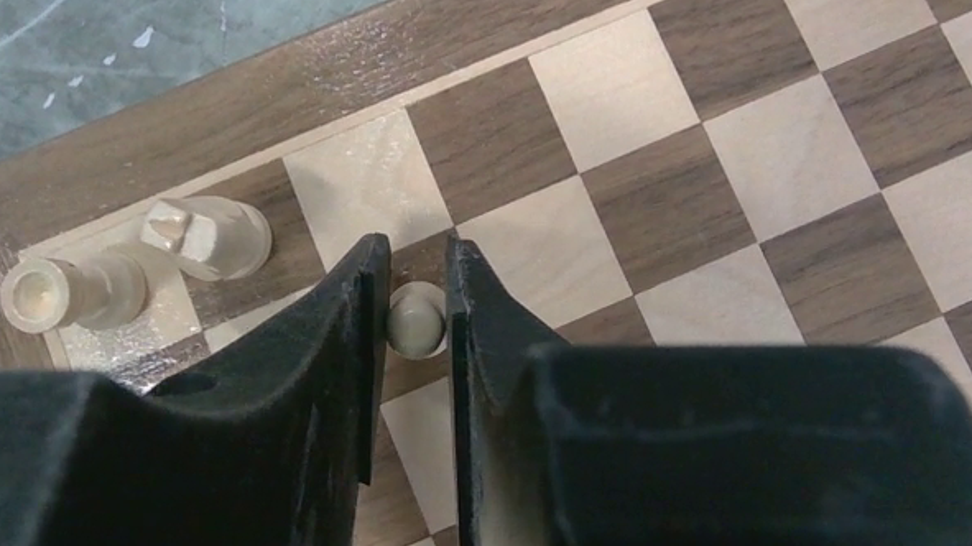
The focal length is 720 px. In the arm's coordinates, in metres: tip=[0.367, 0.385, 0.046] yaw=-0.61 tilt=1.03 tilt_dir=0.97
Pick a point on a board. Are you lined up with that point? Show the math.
Board: pixel (773, 142)
Where the gripper would land if lowered straight down: (421, 258)
Offset right in the picture ≈ 0.081 m
Offset up in the picture ≈ 0.026 m
Picture right, in the arm's axes = (cos(yaw), sin(yaw)) = (cos(-0.61), sin(-0.61)) = (0.820, -0.573)
Picture up, in the arm's axes = (-sin(yaw), cos(yaw)) = (0.573, 0.820)
Move = offset right * picture right + offset up * picture up = 0.081 * (0.820, -0.573) + 0.026 * (0.573, 0.820) = (0.081, -0.025) m
New position = tip + move = (0.367, 0.385) + (0.081, -0.025) = (0.448, 0.360) m
Length of the move = sqrt(0.081^2 + (-0.025)^2) = 0.085 m
Lined up (within 0.02 m)? 0.085 >= 0.02, so no
